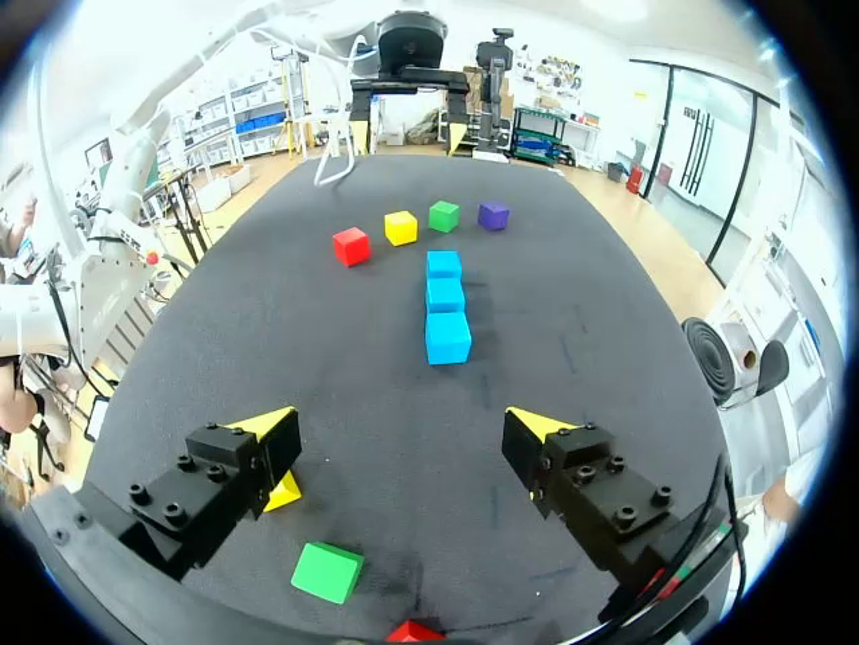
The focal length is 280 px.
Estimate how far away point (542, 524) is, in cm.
13.2
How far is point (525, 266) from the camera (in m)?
0.318
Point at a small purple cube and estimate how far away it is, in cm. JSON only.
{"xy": [493, 215], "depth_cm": 35.6}
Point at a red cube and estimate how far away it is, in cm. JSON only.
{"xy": [350, 242], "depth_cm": 29.5}
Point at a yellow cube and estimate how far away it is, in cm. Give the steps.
Position in the image: (400, 225)
Edge pixels: (401, 211), (401, 245)
Span in the image = 245 - 211 = 34 px
Physical span ~ 4.2 cm
Distance from the camera = focal length * physical span / span in the image = 280 * 4.2 / 34 = 34.6 cm
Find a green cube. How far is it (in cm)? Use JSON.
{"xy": [443, 214], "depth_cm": 34.9}
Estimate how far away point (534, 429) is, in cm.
8.0
